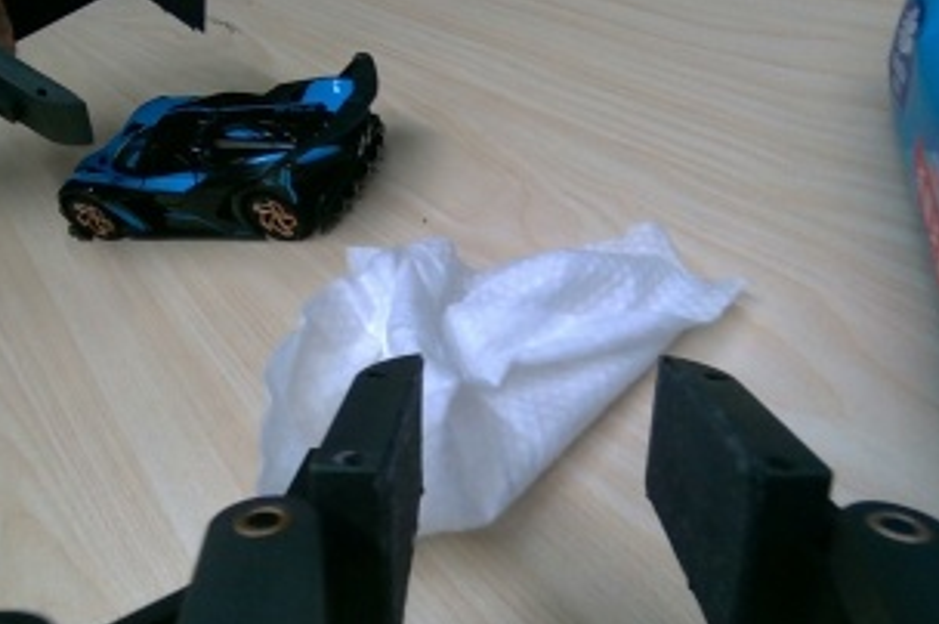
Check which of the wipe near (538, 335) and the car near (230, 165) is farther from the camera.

The car

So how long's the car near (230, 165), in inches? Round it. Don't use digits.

Five inches

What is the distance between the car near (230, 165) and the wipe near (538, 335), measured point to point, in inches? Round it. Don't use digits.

Five inches

